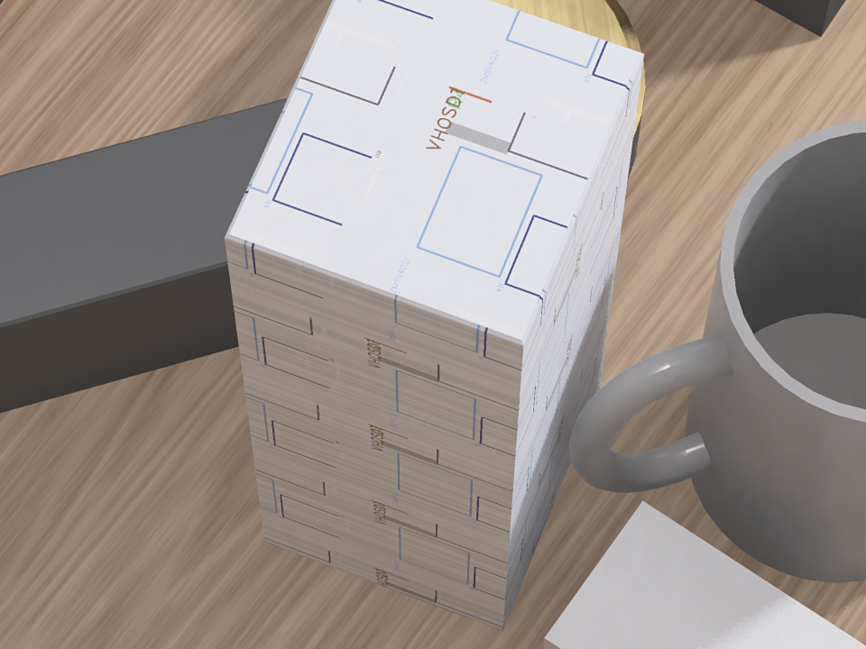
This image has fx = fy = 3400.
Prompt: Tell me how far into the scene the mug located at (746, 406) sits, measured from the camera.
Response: The depth is 79.4 cm.

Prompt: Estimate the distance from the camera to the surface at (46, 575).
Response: 86.7 cm from the camera.

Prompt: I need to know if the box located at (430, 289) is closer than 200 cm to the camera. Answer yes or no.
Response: Yes.

